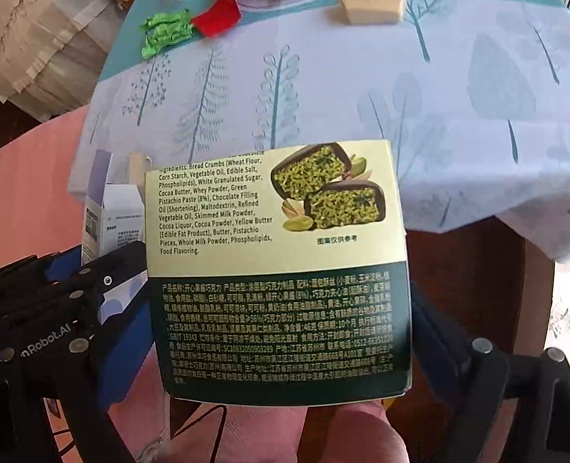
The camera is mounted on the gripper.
**How far is the chocolate box at (280, 271) away from the point at (321, 384)?
A: 4.5 cm
B: 0.6 cm
C: 1.2 cm
D: 2.3 cm**
A

**Is the point at (433, 371) more than 4 cm from where the picture was taken?
A: Yes
B: No**
A

**How far away does the chocolate box at (280, 271) sit from the point where this was shot?
A: 3.1 cm
B: 10.1 cm
C: 1.7 cm
D: 5.6 cm**
B

**what is distance of the point at (97, 144) to the camera
A: 34.6 cm
B: 72.8 cm**
A

**What is the Euclidean distance between the point at (259, 296) and the point at (200, 9)?
A: 12.5 cm
B: 22.1 cm
C: 7.0 cm
D: 39.3 cm**
D

**Which is farther out, the point at (200, 9) or the point at (259, 296)?
A: the point at (259, 296)
B: the point at (200, 9)**
B

**How far are the point at (433, 371) and the point at (97, 144) from each other?
A: 4.7 cm
B: 44.2 cm
C: 20.9 cm
D: 9.9 cm**
B

**how far the point at (71, 5) from the point at (310, 365)
A: 30.1 cm
B: 144.4 cm
C: 65.9 cm
D: 13.7 cm**
B

